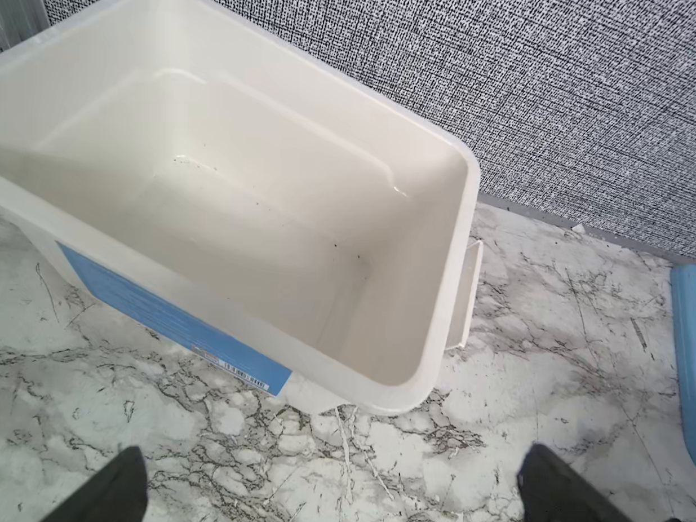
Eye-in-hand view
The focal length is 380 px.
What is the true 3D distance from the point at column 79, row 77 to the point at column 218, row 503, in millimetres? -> 328 mm or so.
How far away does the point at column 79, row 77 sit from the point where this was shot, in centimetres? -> That's 27.5 cm.
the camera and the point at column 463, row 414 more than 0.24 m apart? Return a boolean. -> true
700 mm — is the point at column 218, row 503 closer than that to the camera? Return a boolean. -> true
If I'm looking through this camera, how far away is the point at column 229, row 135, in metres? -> Around 0.401 m.
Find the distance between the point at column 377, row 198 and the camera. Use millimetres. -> Roughly 392 mm from the viewpoint.
